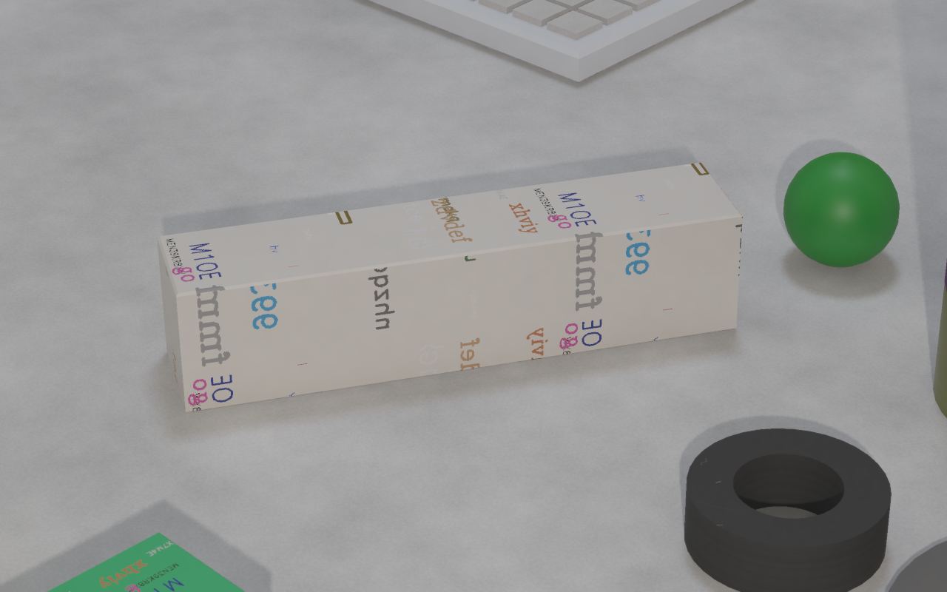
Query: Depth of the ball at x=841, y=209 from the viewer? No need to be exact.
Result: From where the picture was taken, the ball at x=841, y=209 is about 81 centimeters away.
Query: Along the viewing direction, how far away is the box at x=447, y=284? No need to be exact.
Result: The distance from the camera to the box at x=447, y=284 is 76 centimeters.
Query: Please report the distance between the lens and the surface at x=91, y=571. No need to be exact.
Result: The surface at x=91, y=571 is at a depth of 62 centimeters.
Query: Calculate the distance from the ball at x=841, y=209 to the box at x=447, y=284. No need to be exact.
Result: The straight-line distance between the ball at x=841, y=209 and the box at x=447, y=284 is 14 centimeters.
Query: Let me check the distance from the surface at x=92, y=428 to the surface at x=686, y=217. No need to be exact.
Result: Taking depth into account, the surface at x=92, y=428 and the surface at x=686, y=217 are 20 centimeters apart.
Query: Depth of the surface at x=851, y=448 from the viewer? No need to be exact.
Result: The distance between the lens and the surface at x=851, y=448 is 71 centimeters.
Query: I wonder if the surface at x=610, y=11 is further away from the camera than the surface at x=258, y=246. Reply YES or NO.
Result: YES.
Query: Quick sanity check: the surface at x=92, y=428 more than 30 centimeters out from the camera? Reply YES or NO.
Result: YES.
